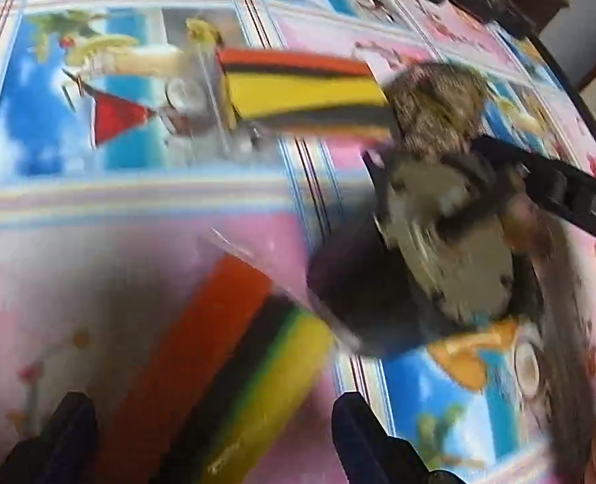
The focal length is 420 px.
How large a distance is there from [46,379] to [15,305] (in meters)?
0.028

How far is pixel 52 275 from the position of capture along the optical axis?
4.85 inches

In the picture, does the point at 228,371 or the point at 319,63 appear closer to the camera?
the point at 228,371

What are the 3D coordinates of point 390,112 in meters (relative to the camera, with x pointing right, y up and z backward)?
(0.046, 0.062, -0.191)

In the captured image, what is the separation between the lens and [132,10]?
198mm

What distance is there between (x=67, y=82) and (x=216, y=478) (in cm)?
17.5

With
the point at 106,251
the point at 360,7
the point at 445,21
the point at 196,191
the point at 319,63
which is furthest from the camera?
the point at 445,21

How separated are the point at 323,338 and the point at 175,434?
0.057 metres

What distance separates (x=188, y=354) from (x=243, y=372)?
18 mm

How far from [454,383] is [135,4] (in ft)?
0.839

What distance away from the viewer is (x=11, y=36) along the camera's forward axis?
0.162 m

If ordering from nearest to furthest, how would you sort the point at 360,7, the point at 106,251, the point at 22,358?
the point at 22,358 → the point at 106,251 → the point at 360,7

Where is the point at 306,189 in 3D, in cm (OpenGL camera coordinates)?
(0.4, 2.2, -17.7)

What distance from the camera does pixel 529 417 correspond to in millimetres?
175

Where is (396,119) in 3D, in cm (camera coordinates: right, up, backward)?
(4.8, 5.9, -19.1)

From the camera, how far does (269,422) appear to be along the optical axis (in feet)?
0.397

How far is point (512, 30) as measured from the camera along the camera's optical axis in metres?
0.404

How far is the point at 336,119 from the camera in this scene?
17.9cm

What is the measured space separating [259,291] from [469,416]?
109mm

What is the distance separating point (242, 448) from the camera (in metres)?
0.115

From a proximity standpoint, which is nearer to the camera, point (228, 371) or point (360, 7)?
point (228, 371)

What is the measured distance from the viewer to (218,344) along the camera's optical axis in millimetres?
127
